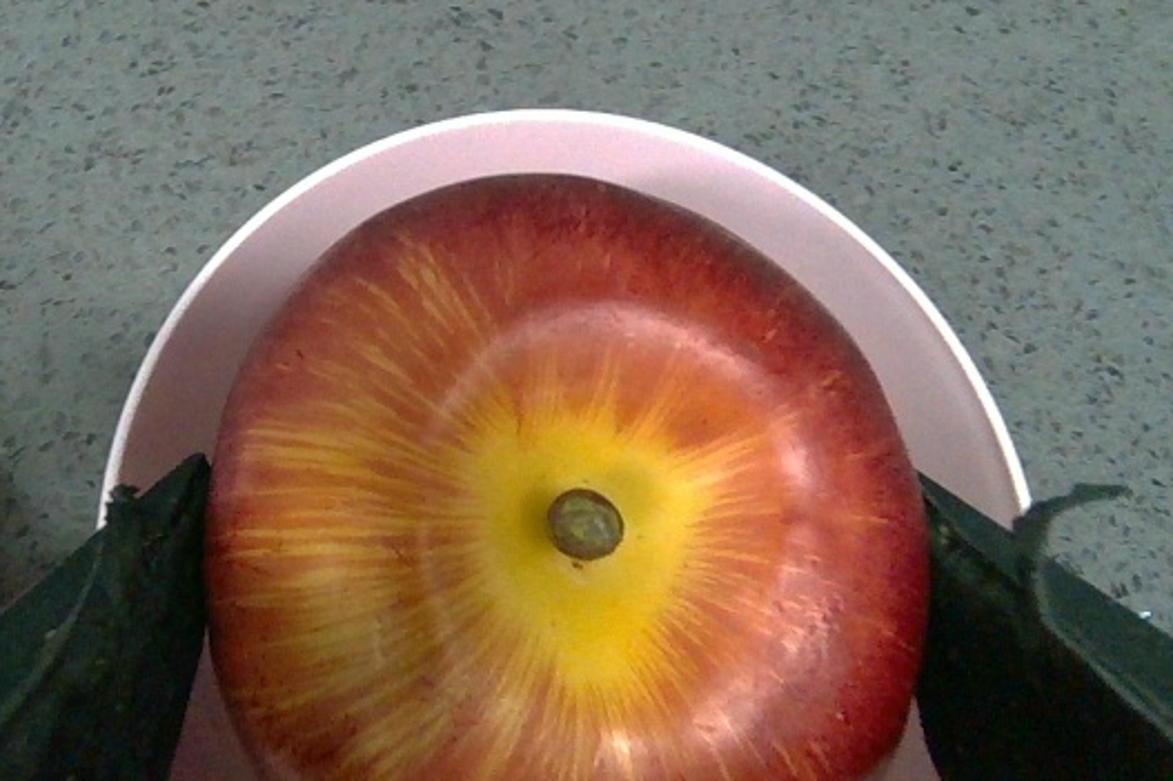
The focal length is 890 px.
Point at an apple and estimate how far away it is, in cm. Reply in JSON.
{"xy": [566, 557], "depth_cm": 7.8}
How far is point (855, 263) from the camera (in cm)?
12.6
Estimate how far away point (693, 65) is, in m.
0.202
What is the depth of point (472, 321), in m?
0.081
